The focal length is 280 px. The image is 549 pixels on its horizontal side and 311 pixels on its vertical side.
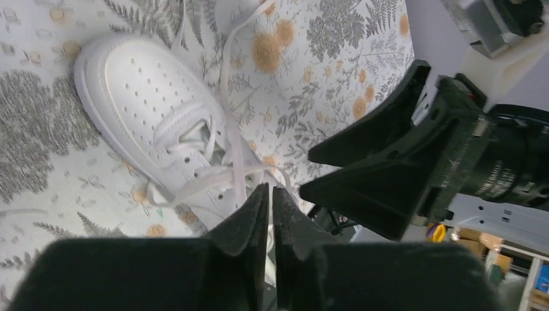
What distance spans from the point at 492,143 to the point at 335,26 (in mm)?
310

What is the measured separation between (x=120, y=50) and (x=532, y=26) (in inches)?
9.70

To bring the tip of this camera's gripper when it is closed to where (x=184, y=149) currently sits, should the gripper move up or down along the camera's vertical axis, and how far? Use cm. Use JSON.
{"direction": "up", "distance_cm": 2.5}

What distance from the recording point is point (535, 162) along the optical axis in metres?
0.168

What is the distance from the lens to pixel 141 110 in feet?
0.664

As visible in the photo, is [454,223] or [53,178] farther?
[454,223]

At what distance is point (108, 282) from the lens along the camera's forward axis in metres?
0.030

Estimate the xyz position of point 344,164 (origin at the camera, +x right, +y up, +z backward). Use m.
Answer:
(0.063, -0.006, -0.257)

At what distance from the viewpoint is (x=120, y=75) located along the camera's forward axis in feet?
0.644

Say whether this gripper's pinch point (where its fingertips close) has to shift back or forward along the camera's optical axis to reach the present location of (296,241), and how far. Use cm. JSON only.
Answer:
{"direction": "back", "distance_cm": 7.3}

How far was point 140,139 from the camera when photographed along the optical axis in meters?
0.209

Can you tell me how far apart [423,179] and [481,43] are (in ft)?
0.267

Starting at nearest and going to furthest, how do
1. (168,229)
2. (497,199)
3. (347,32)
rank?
(497,199)
(168,229)
(347,32)

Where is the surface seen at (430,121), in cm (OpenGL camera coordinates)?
(8.7, 2.1, -15.6)

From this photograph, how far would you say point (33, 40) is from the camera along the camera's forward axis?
199 millimetres

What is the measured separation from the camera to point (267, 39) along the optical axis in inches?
13.20

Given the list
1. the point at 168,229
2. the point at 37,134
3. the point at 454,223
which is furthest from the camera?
the point at 454,223

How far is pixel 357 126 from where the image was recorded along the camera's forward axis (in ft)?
0.765

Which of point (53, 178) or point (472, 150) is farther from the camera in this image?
point (53, 178)

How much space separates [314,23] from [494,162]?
297mm

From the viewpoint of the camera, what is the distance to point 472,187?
0.180 metres

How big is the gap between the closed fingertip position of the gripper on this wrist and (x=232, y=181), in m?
0.075

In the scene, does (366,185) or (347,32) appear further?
(347,32)

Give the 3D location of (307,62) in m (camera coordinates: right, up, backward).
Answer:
(0.044, 0.133, -0.387)

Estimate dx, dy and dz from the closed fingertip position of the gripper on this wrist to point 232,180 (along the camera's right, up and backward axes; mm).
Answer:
(-31, 2, -68)

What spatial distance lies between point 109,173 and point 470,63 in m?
0.285

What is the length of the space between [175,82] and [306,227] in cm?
17.2
